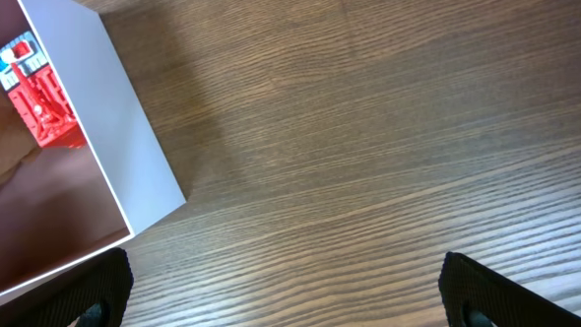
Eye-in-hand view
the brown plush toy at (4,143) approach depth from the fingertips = 15.6 cm
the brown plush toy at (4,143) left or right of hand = left
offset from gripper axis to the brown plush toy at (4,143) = 22.3 cm left, 2.9 cm down
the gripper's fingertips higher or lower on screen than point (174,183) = lower
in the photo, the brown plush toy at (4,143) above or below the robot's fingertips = above
